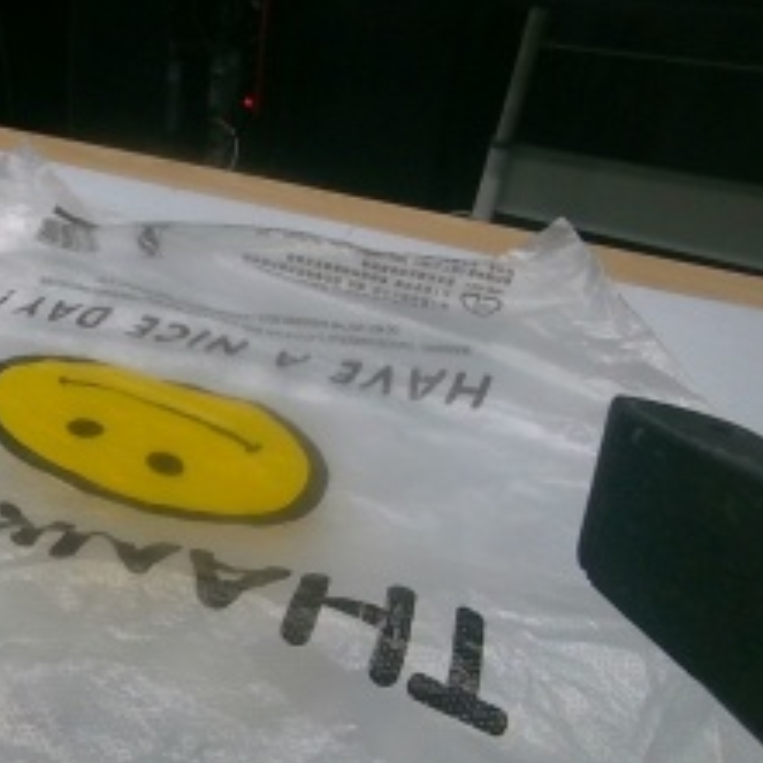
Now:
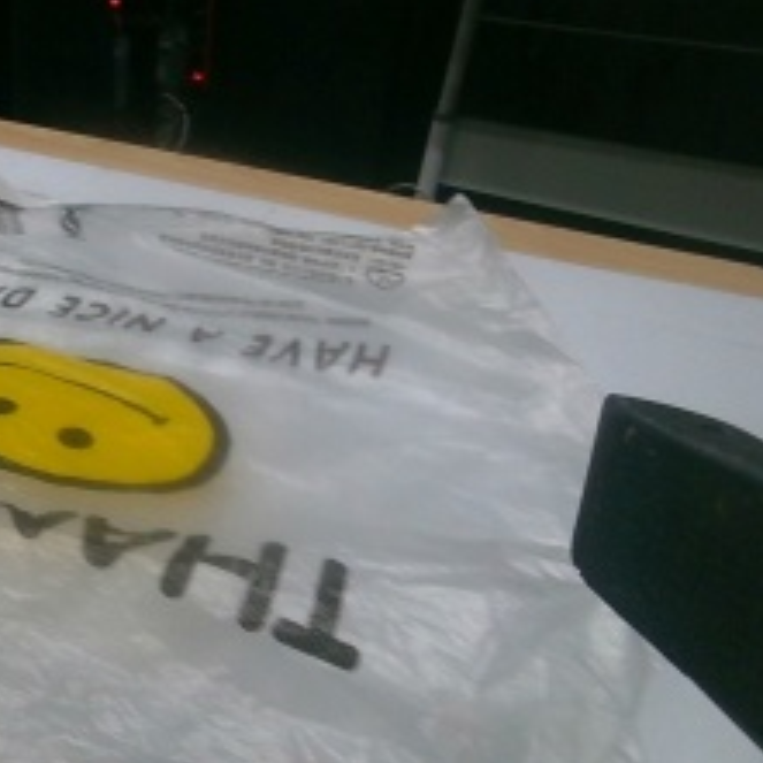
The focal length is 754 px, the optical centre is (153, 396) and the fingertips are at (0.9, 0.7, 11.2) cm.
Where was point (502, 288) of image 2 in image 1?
[611, 317]
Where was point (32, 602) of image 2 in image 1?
[140, 644]
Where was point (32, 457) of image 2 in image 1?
[122, 483]
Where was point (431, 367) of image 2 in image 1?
[537, 398]
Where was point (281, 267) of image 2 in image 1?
[371, 290]
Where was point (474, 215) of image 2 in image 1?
[576, 240]
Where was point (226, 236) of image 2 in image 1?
[313, 257]
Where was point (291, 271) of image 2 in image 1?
[382, 294]
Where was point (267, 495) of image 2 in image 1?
[373, 531]
